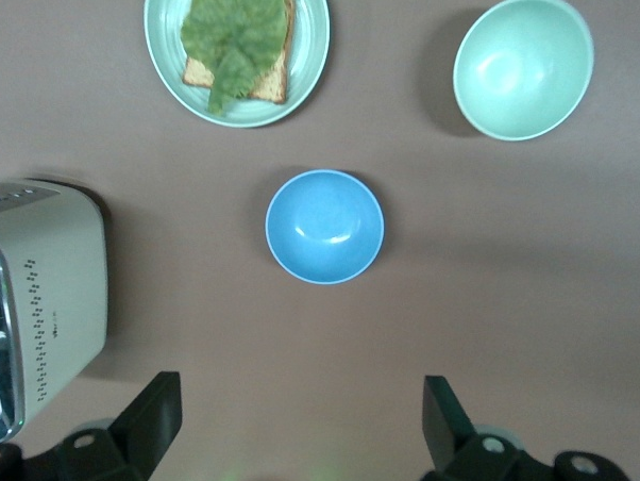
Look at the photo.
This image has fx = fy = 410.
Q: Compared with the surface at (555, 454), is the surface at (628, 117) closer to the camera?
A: yes
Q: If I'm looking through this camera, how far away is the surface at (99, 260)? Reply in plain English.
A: That's 525 millimeters.
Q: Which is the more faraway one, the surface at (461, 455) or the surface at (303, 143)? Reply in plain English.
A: The surface at (303, 143) is more distant.
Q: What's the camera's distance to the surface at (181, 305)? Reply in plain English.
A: 574 millimeters from the camera.
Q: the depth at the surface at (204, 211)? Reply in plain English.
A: The camera is 531 millimeters from the surface at (204, 211).
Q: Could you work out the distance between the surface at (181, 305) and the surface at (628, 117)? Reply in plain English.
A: ~603 millimeters
